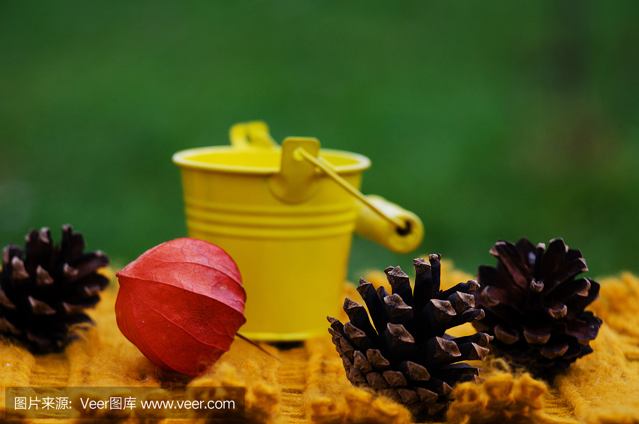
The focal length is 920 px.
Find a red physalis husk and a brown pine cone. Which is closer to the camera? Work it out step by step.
Red physalis husk: at (181, 304), depth ≈ 28.2 cm
Brown pine cone: at (411, 338), depth ≈ 25.5 cm
Compare the depths: 25.5 < 28.2
Answer: brown pine cone
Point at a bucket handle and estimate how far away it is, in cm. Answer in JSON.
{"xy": [349, 188], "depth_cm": 32.1}
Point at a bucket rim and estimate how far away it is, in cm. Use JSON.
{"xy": [242, 169], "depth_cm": 32.4}
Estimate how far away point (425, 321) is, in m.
0.261
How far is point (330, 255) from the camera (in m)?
0.344
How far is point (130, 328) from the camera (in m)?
0.283
